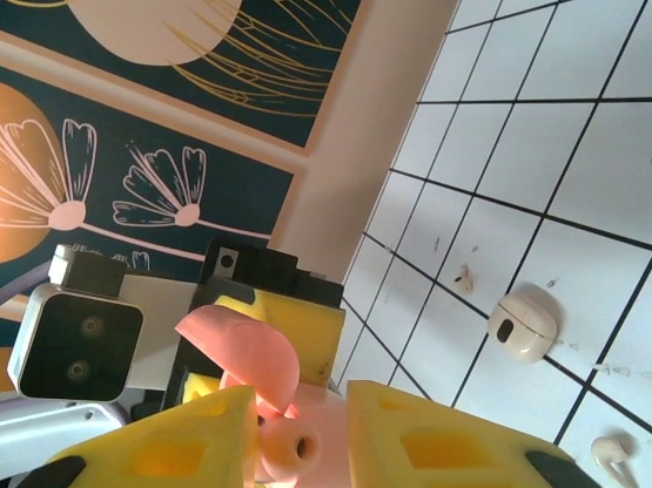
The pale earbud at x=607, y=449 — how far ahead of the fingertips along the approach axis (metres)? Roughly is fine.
0.13 metres

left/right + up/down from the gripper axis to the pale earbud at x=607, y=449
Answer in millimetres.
194 millimetres right, 174 millimetres down

